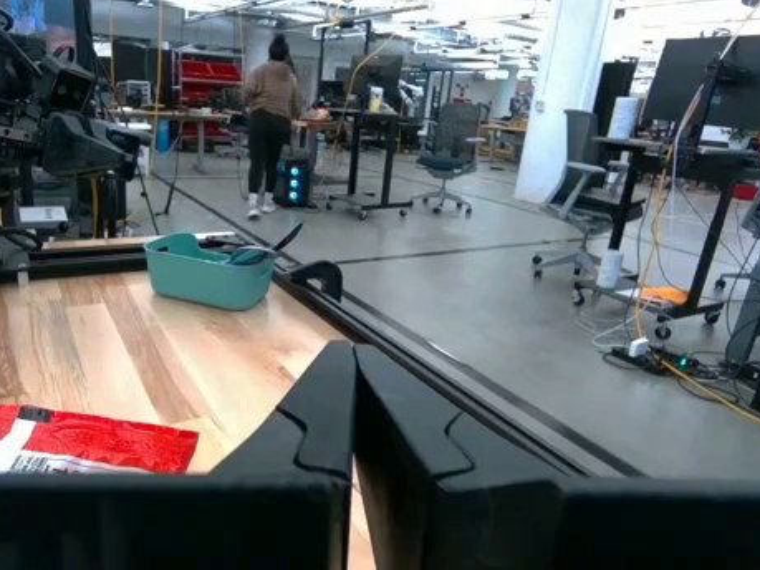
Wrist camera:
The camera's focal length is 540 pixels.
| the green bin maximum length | 15.4cm |
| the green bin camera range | 64.4cm |
